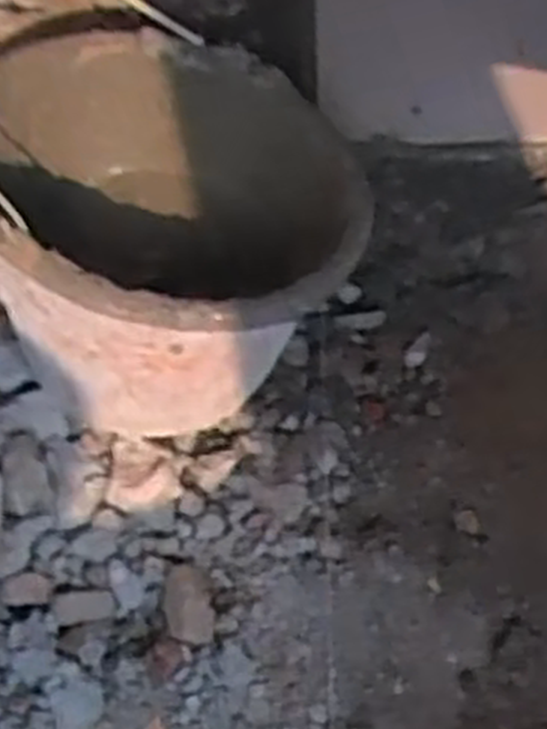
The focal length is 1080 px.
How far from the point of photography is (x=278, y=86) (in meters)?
0.81

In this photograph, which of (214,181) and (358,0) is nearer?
(214,181)

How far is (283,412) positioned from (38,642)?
25.1 centimetres

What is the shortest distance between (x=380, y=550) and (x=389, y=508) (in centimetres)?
3.5

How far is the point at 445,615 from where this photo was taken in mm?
777

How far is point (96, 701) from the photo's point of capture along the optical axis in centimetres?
76.0

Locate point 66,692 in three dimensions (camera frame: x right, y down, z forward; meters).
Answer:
(-0.142, 0.227, 0.760)

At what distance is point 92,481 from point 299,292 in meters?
0.25

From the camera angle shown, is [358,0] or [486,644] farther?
[358,0]

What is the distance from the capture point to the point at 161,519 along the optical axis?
32.05 inches

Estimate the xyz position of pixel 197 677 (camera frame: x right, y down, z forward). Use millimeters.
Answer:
(-52, 217, 751)

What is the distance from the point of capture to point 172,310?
653 mm

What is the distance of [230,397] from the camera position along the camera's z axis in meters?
0.81

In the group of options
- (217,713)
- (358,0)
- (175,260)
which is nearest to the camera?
(217,713)

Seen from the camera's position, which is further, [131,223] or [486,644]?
[131,223]

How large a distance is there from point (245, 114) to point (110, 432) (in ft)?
0.85

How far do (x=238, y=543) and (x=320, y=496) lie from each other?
0.07 metres

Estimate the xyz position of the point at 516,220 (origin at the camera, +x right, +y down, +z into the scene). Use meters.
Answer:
(0.213, -0.127, 0.937)

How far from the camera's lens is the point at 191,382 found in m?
0.76

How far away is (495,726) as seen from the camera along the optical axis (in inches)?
28.79

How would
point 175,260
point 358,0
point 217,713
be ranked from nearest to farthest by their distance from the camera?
point 217,713
point 175,260
point 358,0

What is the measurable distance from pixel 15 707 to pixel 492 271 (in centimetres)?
50.9

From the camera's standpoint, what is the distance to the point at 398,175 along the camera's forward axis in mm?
970
